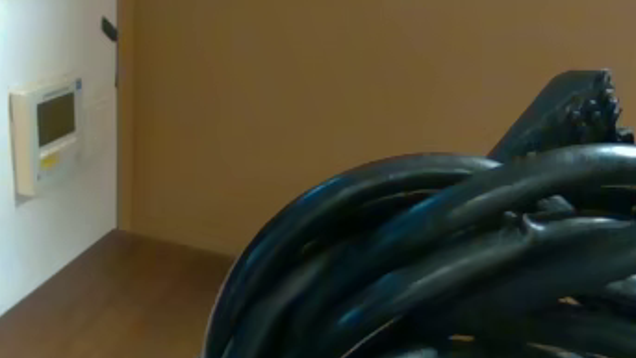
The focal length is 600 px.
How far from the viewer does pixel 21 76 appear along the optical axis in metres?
0.641

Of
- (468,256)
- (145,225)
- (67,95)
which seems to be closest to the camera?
(468,256)

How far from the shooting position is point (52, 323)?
2.205ft

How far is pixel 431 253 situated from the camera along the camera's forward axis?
0.082m

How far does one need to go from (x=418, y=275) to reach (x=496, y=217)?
0.044ft

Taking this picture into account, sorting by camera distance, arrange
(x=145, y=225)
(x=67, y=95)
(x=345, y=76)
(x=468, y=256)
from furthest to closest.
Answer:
(x=145, y=225)
(x=345, y=76)
(x=67, y=95)
(x=468, y=256)

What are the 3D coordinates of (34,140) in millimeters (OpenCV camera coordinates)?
(-325, -45, 660)

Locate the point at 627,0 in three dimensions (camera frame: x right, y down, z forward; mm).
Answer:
(328, -189, 699)

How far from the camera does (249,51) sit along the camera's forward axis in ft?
2.640

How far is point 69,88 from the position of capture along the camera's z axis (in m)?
0.716

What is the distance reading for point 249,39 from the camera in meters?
0.801

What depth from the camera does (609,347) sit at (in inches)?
3.23

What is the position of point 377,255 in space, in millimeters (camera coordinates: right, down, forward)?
(8, 10, 83)

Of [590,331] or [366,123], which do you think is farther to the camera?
[366,123]

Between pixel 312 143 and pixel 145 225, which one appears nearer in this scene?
pixel 312 143

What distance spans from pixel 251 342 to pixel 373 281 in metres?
0.019

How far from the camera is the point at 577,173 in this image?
0.287 ft

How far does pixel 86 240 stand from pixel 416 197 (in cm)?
83.0

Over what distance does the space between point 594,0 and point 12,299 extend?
2.452 feet

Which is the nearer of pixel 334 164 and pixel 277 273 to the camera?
pixel 277 273

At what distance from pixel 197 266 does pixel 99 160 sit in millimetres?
208

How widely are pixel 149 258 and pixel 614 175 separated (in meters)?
0.823

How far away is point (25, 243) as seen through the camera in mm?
695
